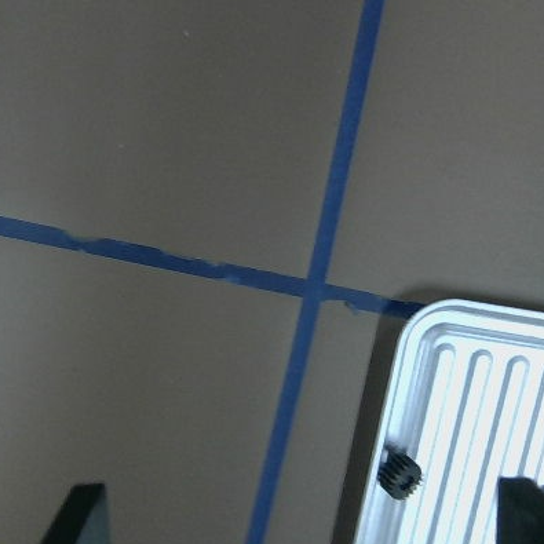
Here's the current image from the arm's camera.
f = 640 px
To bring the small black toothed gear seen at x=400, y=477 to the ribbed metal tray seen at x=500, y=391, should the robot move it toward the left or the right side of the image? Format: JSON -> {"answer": "right"}
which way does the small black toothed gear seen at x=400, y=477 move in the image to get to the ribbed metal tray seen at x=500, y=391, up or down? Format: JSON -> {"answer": "up"}
